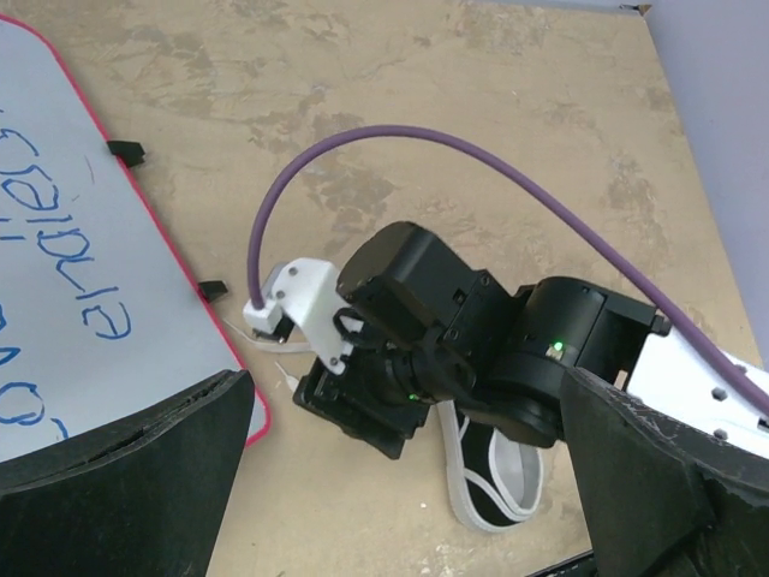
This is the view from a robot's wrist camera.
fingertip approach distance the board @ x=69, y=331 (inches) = 5.0
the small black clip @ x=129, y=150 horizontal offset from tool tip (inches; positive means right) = -10.6
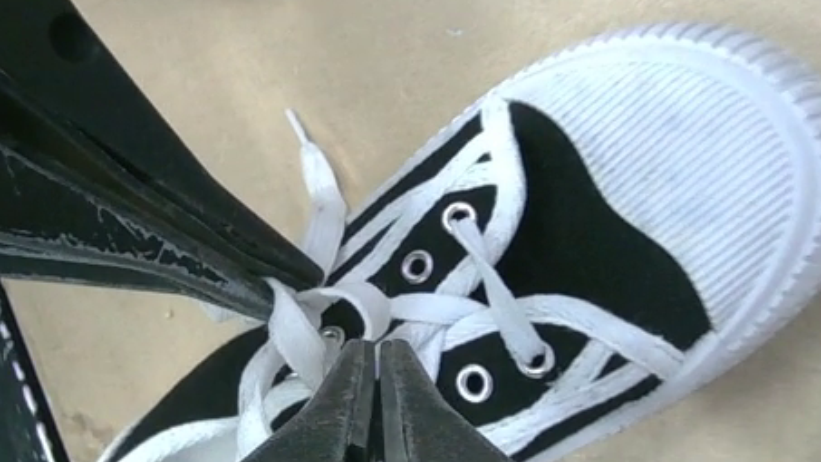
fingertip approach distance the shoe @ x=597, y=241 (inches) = 1.4
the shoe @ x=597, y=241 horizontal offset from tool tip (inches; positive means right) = 2.0
